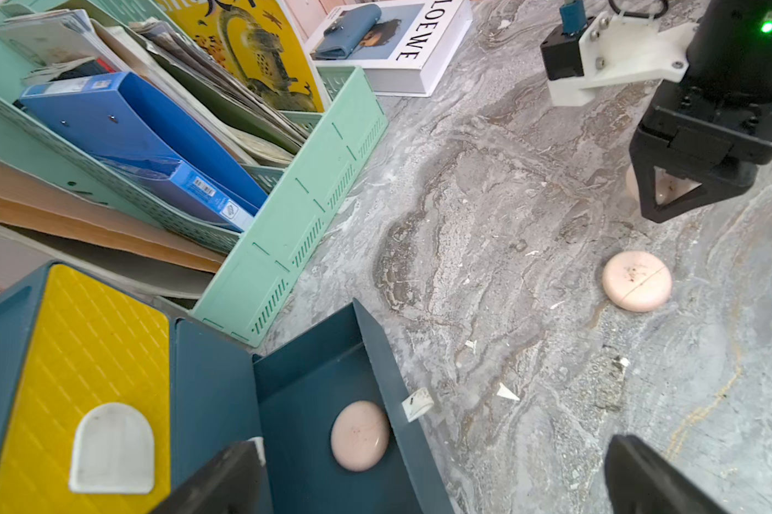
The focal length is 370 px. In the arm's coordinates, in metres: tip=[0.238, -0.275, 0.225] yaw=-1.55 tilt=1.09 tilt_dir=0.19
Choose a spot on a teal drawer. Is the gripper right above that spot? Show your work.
Teal drawer: at (381, 361)
Where the gripper would land: (529, 486)
Error right in the picture ≈ -0.099 m
Error up in the picture ≈ 0.080 m
Picture right, in the arm's axes = (cos(yaw), sin(yaw)) = (cos(-1.55), sin(-1.55)) = (0.021, -1.000)
Picture up, in the arm's axes = (-sin(yaw), cos(yaw)) = (1.000, 0.021)
Move = error right × picture right + error up × picture up = -0.099 × (0.021, -1.000) + 0.080 × (1.000, 0.021) = (0.078, 0.101) m
Goal = tip + move = (0.238, -0.275) + (0.078, 0.101) = (0.316, -0.174) m
Length of the move = √(0.078² + 0.101²) = 0.128 m
Lined up (within 0.02 m)? 0.128 ≥ 0.02, so no
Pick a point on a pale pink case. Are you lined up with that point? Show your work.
Pale pink case: at (667, 188)
Where the gripper would land: (529, 486)
Error right in the picture ≈ 0.129 m
Error up in the picture ≈ 0.162 m
Picture right, in the arm's axes = (cos(yaw), sin(yaw)) = (cos(-1.55), sin(-1.55)) = (0.021, -1.000)
Picture up, in the arm's axes = (-sin(yaw), cos(yaw)) = (1.000, 0.021)
Move = error right × picture right + error up × picture up = 0.129 × (0.021, -1.000) + 0.162 × (1.000, 0.021) = (0.165, -0.126) m
Goal = tip + move = (0.238, -0.275) + (0.165, -0.126) = (0.403, -0.401) m
Length of the move = √(0.165² + (-0.126)²) = 0.208 m
Lined up (within 0.02 m)? 0.208 ≥ 0.02, so no
